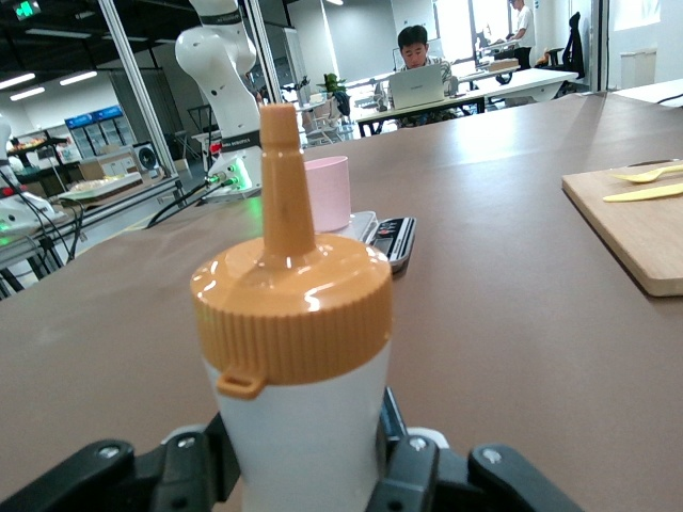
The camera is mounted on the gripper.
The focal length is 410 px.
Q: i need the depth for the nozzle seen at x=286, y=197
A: 10.1cm.
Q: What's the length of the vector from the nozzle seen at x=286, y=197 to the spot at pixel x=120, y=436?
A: 29.4cm.
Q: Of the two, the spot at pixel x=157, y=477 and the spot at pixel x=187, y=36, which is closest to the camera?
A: The spot at pixel x=157, y=477.
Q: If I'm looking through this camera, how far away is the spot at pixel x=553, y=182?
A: 62.8cm.
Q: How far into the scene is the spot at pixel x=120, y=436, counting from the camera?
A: 30.4cm.
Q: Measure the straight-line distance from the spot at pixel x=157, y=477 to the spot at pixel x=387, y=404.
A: 7.2cm.
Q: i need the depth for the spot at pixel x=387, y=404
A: 14.0cm.
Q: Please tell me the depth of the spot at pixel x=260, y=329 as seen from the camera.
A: 9.2cm.
